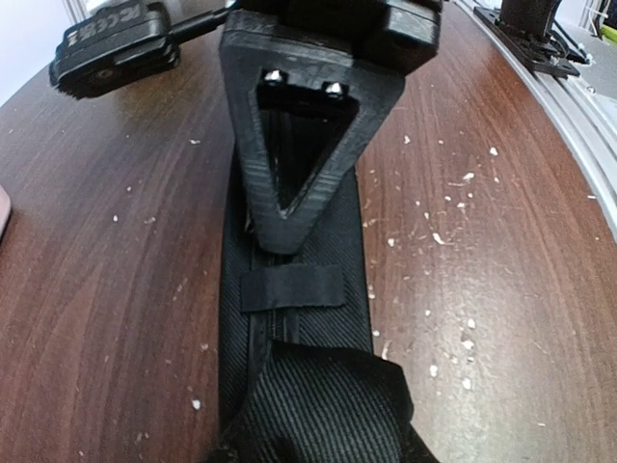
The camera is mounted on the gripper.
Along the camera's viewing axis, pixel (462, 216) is 14 cm out.
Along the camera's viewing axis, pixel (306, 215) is 12 cm out.
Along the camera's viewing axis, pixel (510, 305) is 11 cm out.
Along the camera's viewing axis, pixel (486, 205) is 14 cm out.
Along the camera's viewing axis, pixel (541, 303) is 11 cm out.
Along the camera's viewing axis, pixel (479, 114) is 19 cm out.
